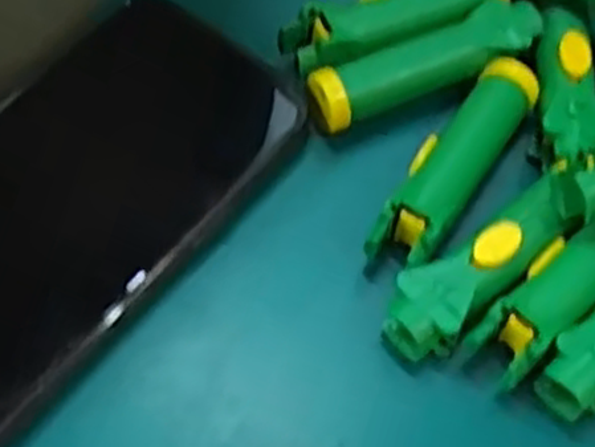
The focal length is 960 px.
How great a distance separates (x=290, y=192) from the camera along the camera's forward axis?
0.309 m

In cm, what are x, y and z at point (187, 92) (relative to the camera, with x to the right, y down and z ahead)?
(-3.8, -4.6, 33.7)

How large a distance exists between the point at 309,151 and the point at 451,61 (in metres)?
0.056

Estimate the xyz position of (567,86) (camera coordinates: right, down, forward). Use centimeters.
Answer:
(8.7, -4.4, 31.3)

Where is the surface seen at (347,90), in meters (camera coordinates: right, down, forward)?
(0.016, -0.042, 0.310)

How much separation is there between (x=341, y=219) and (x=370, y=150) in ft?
0.093

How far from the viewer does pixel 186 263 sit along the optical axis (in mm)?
295

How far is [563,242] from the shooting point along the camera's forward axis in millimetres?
287

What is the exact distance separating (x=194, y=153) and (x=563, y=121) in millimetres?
127

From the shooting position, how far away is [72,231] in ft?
1.067

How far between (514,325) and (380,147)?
8.0 cm

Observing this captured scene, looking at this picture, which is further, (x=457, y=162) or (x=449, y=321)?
(x=457, y=162)

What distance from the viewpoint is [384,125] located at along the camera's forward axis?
323 millimetres

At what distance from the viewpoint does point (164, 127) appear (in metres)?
0.337

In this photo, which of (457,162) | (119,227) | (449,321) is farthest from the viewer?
(119,227)

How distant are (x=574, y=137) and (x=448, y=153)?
40 mm

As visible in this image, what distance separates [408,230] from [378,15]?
81 mm

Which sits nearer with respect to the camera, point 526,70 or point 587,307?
point 587,307

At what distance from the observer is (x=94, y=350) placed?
281mm

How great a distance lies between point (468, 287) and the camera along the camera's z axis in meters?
0.276

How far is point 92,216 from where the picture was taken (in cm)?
32.9

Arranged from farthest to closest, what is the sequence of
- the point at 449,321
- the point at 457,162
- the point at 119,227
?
the point at 119,227
the point at 457,162
the point at 449,321
